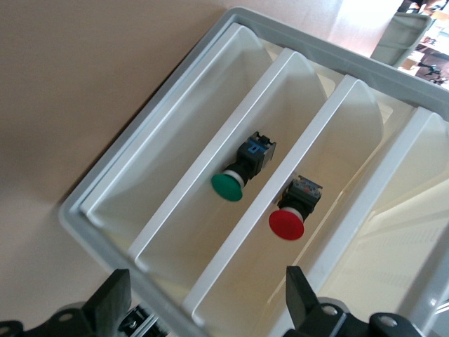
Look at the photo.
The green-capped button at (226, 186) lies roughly 133mm from the fingertips.
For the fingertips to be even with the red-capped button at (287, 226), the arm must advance 122mm.
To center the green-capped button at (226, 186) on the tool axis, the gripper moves 10mm right and 36mm up.
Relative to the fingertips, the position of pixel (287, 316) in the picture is lower.
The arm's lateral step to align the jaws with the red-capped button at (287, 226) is 75mm right.
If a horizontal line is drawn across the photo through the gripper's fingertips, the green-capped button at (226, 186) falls above it.
